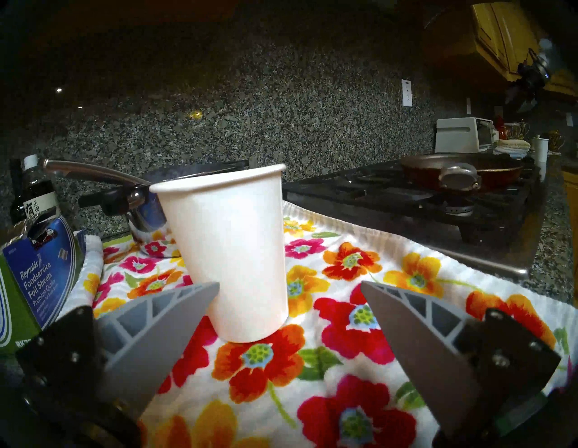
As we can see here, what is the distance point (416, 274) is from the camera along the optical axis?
0.589 ft

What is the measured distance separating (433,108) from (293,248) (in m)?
1.19

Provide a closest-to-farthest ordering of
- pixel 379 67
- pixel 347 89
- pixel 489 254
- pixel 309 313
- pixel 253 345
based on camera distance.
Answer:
pixel 253 345 < pixel 309 313 < pixel 489 254 < pixel 347 89 < pixel 379 67

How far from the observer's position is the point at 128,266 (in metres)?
0.25

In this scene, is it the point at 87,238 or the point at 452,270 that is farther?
the point at 87,238

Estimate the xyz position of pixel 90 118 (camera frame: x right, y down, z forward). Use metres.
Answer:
(-0.416, -0.223, 0.373)

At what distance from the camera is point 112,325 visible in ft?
0.20

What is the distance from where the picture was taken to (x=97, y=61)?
34.6cm

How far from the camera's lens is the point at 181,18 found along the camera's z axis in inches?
15.51

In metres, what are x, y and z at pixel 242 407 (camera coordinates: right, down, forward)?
(-0.023, 0.093, 0.099)

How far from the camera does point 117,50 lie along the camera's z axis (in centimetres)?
36.1

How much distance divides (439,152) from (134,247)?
4.153 ft

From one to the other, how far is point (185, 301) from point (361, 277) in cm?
15.3

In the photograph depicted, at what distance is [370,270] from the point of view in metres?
0.20

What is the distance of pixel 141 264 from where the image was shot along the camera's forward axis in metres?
0.28

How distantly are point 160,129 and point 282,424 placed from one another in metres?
0.56

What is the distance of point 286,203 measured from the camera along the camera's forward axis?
0.40m

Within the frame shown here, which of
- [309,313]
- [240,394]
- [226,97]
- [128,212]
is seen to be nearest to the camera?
[240,394]

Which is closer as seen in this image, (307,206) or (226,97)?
(307,206)

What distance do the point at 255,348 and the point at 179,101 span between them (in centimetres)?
53.7

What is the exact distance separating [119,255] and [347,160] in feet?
2.30

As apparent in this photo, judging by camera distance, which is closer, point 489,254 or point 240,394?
point 240,394

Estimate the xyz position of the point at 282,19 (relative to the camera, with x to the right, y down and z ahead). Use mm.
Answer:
(-17, -578, 527)
